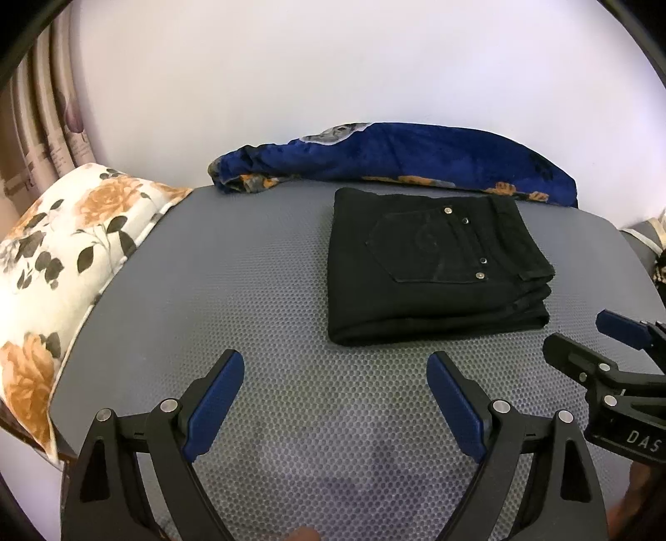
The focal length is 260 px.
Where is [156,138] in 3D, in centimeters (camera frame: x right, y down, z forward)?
(-48.5, -39.1, 49.6)

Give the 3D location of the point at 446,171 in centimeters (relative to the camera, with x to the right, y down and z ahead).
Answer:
(20.2, -19.7, 40.0)

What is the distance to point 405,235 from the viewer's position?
0.959ft

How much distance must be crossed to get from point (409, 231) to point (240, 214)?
29.0 centimetres

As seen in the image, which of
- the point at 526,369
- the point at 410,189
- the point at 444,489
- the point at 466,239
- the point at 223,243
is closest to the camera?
the point at 444,489

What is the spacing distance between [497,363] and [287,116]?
57.1cm

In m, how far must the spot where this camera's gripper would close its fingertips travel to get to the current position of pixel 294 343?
0.12

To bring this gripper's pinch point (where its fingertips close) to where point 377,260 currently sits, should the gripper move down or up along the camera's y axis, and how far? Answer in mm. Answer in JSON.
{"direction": "up", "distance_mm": 57}

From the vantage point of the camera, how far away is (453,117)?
41.6cm

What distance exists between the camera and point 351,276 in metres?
0.26

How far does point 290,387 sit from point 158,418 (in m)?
0.16

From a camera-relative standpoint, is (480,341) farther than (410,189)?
No

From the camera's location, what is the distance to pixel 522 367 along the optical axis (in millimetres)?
198

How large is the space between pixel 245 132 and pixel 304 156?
7.93 inches

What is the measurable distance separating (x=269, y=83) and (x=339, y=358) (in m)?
0.54

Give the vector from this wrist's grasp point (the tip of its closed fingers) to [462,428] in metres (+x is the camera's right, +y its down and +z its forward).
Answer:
(0.045, 0.016, -0.061)

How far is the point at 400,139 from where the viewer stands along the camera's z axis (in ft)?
1.27

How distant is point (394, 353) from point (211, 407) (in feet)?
0.61

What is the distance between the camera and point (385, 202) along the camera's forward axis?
329mm

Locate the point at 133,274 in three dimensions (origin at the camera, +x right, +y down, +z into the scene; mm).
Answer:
(-339, -11, 337)

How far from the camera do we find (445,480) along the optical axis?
0.14 meters

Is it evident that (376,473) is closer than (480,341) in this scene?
Yes

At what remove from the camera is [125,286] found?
12.61 inches

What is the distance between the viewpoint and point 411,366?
220 mm

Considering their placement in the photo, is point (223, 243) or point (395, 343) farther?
point (223, 243)

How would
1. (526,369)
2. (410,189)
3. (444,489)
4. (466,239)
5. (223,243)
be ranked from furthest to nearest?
(410,189) → (223,243) → (466,239) → (526,369) → (444,489)

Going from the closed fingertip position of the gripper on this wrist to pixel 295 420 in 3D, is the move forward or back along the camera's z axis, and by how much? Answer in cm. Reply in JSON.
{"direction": "forward", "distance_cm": 6.2}
